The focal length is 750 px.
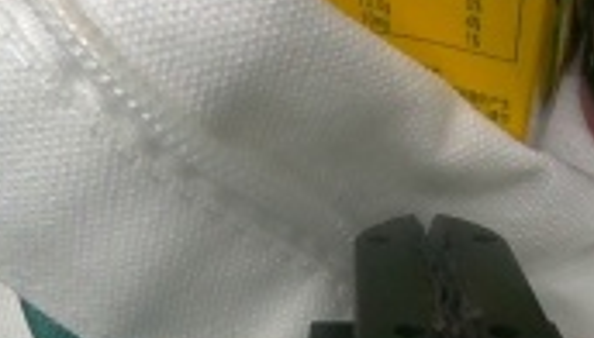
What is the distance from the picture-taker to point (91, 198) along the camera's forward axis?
85mm

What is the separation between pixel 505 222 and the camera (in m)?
0.100

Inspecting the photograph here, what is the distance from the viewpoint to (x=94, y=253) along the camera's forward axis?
0.082 m

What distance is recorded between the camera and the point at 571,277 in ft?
0.332

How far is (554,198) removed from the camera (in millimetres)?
100

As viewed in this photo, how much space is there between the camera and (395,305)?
7.3 centimetres

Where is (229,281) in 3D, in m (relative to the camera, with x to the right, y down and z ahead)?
(-0.008, 0.013, 0.087)

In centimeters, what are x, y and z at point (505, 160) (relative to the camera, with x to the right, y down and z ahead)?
(2.7, -0.1, 9.5)

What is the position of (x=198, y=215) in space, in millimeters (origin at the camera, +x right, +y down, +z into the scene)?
(-10, 5, 81)

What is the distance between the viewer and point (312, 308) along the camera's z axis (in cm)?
9.1

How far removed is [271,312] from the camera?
0.295 ft

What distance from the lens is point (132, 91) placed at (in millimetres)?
81
